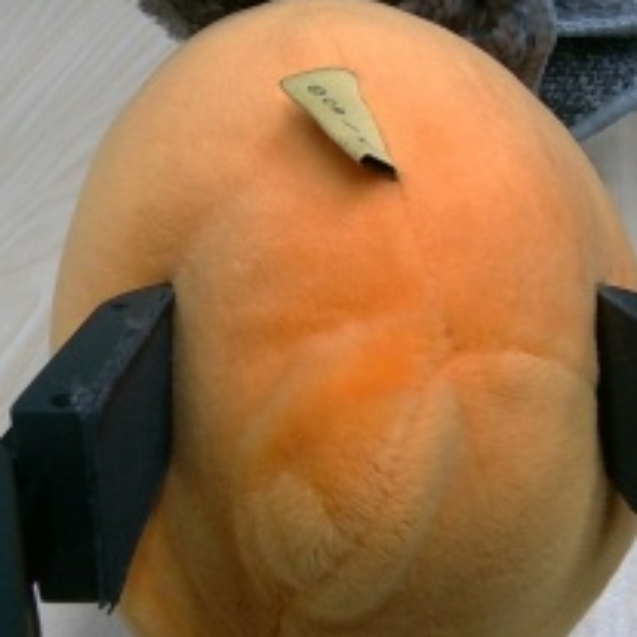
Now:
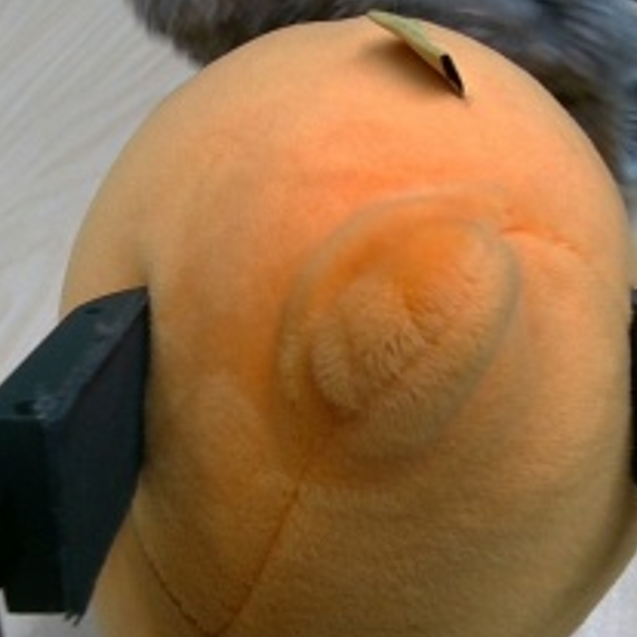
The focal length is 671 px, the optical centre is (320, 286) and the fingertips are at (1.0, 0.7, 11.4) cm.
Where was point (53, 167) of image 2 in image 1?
[70, 170]
